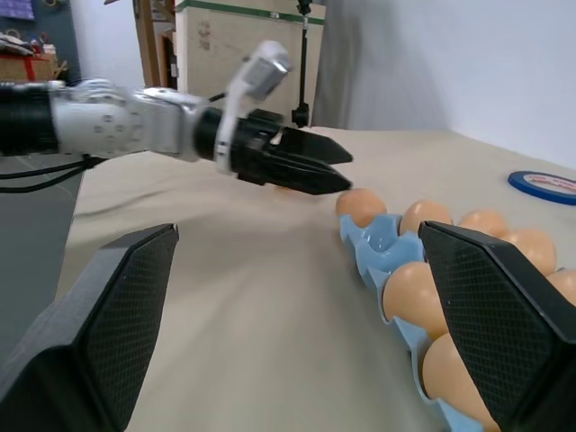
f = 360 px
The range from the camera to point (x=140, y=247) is 7.9 cm.
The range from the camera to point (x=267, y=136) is 29.5 cm.
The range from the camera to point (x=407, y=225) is 28.3 cm.
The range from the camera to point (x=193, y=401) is 17.5 cm.
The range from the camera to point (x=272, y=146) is 29.4 cm.
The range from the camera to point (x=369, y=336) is 22.3 cm.
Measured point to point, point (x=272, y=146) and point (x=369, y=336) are 16.3 cm apart.
